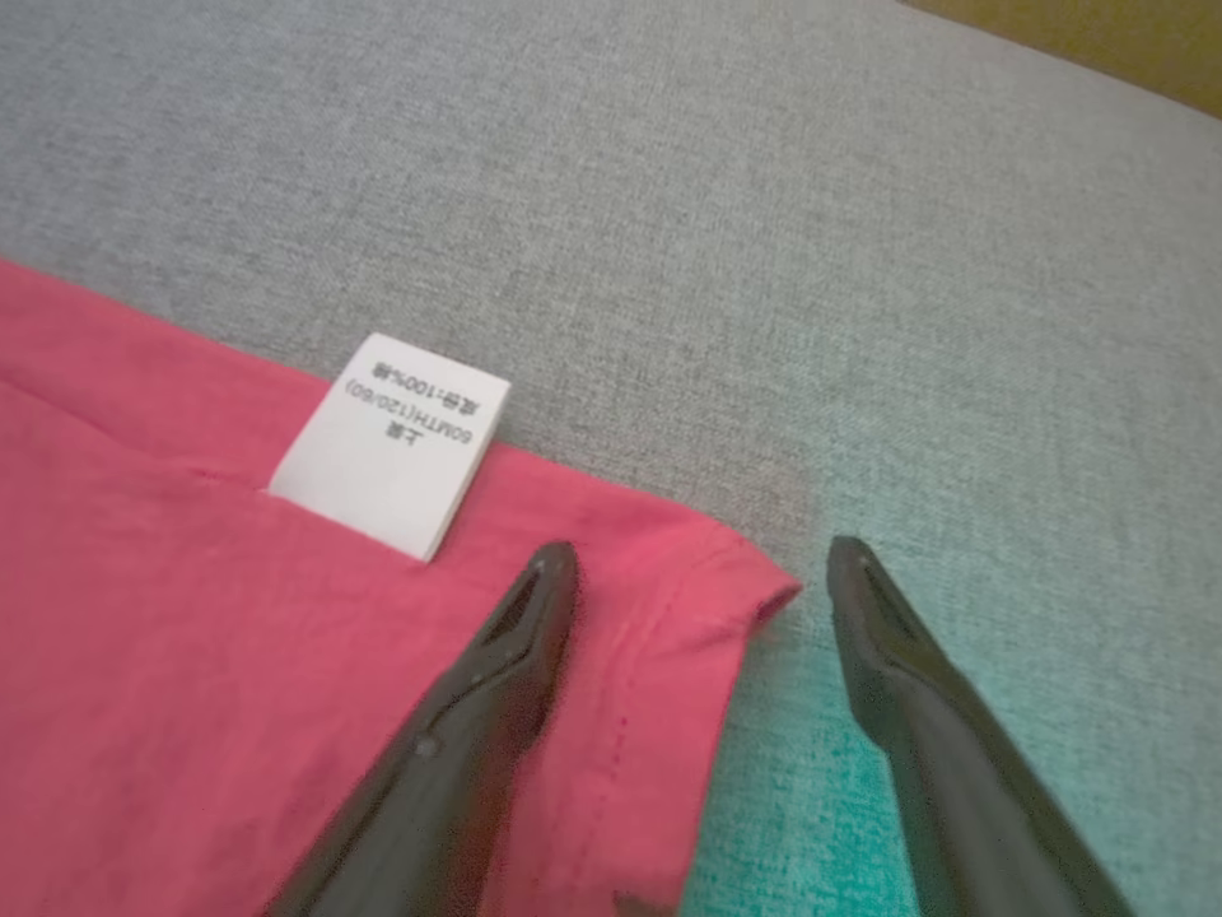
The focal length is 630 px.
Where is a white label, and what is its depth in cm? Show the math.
Pixel: (392, 443)
Edges: (349, 527), (431, 352)
Span in pixels = sqrt((431 - 349)^2 + (527 - 352)^2) = 193 px
Real span: about 3.1 cm
Distance from the camera = focal length * real span / span in pixels = 630 * 3.1 / 193 = 10.1 cm
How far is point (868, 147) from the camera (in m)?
0.16
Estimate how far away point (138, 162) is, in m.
0.12
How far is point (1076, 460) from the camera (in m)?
0.13
